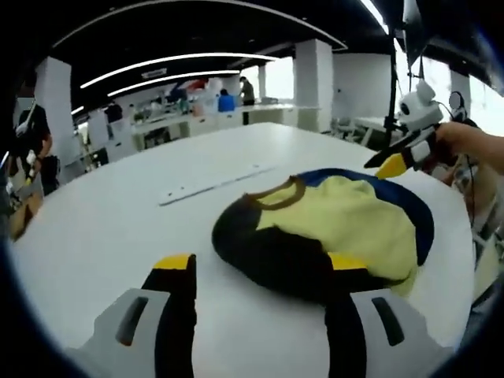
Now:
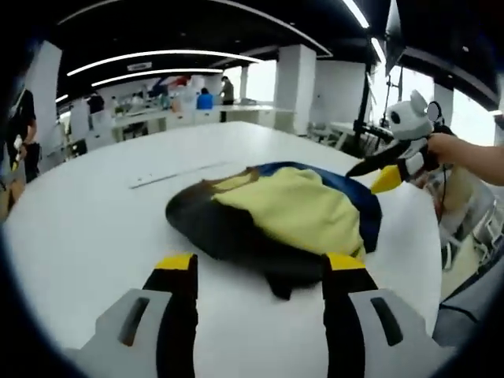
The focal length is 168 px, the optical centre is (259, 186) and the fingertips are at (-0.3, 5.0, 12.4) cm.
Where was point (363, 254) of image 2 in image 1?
[416, 271]
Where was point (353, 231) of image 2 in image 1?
[412, 250]
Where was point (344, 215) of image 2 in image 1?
[405, 233]
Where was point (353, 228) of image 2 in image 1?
[412, 247]
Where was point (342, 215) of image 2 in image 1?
[403, 234]
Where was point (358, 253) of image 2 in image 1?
[412, 270]
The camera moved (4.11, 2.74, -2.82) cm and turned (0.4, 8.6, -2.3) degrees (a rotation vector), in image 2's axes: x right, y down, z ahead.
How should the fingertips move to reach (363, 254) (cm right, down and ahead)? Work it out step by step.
In image 1: (416, 271)
Lens distortion: too large to triangulate
Depth ≈ 18.7 cm
Right of the camera ≈ 14.6 cm
Down from the camera ≈ 9.6 cm
From the fingertips = (right, down, depth) − fingertips = (14.6, 9.6, 18.7) − (-0.3, 5.0, 12.4) = (14.9, 4.6, 6.3) cm
Between the fingers? no
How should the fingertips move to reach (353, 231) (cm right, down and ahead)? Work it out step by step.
In image 1: (412, 250)
Lens distortion: too large to triangulate
Depth ≈ 17.3 cm
Right of the camera ≈ 11.3 cm
Down from the camera ≈ 5.4 cm
From the fingertips = (right, down, depth) − fingertips = (11.3, 5.4, 17.3) − (-0.3, 5.0, 12.4) = (11.6, 0.4, 4.9) cm
Between the fingers? no
